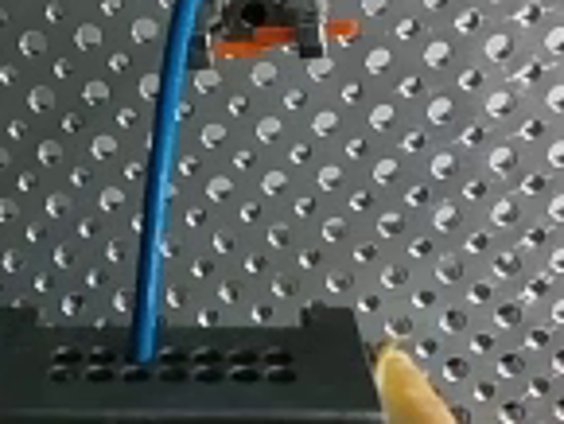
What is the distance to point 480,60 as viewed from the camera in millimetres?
415

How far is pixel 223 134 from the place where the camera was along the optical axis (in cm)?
42.0

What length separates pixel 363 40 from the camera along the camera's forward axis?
1.347 ft

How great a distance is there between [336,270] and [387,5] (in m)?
0.098

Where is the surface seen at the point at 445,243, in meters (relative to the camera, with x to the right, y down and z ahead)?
(0.059, 0.011, 0.435)

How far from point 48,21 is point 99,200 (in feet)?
0.221

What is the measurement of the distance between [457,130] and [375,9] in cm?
5.1

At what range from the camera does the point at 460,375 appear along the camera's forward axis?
0.454 m

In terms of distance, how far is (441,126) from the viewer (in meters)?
0.421

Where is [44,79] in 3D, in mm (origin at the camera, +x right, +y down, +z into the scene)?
(-84, -47, 410)

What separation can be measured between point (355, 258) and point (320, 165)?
0.038 m

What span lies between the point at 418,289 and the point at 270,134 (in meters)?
0.080

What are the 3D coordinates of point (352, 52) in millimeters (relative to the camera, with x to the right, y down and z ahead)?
(24, -55, 412)

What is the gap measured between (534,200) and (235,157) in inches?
4.24

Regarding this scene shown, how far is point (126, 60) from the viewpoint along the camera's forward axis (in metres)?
0.413

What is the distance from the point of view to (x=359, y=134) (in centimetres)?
42.1

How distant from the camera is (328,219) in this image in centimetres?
43.1

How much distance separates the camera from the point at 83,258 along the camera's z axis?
1.417 ft
